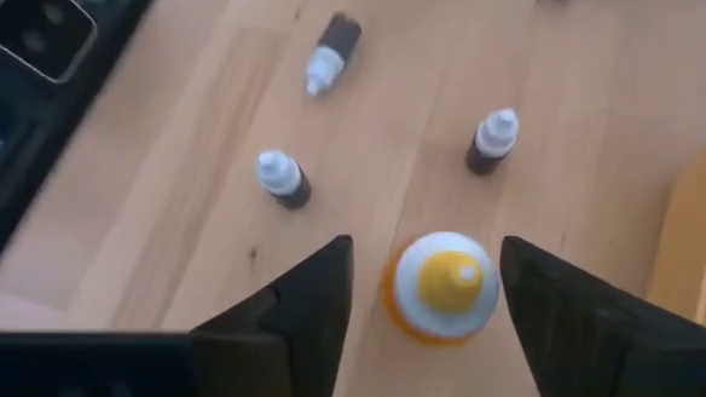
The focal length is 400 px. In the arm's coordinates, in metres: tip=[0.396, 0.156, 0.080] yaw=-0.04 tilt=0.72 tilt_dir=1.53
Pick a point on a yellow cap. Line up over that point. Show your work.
Yellow cap: pixel (446, 281)
Where the gripper would land: (425, 265)
Gap right in the picture ≈ 0.003 m
Gap up in the picture ≈ -0.007 m
Picture right, in the arm's axes = (cos(yaw), sin(yaw)) = (cos(-0.04), sin(-0.04)) = (0.999, -0.040)
Picture up, in the arm's axes = (-sin(yaw), cos(yaw)) = (0.040, 0.999)
Move = gap right · picture right + gap up · picture up = 0.003 · (0.999, -0.040) + (-0.007) · (0.040, 0.999) = (0.003, -0.007) m
Goal = tip + move = (0.396, 0.156) + (0.003, -0.007) = (0.399, 0.149) m
Distance to move = √(0.003² + (-0.007)²) = 0.008 m
Lined up before moving (within 0.02 m)? 0.008 < 0.02, so yes
